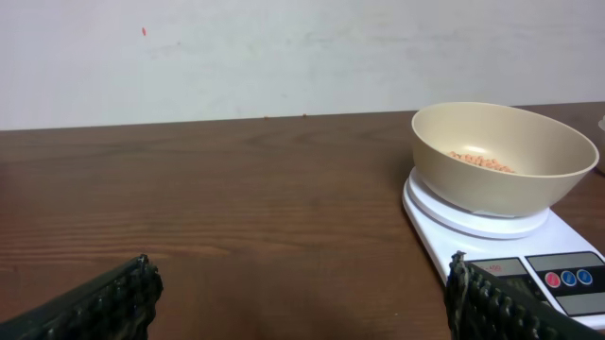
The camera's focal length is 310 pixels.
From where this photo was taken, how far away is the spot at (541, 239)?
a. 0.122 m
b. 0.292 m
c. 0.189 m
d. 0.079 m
b.
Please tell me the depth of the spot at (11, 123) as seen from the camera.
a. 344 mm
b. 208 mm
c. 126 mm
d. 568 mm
d.
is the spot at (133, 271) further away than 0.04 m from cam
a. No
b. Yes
b.
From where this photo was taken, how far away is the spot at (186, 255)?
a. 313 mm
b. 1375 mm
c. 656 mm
a.
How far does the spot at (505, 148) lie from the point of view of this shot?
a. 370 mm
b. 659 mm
a.
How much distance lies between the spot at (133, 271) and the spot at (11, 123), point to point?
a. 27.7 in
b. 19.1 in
a.
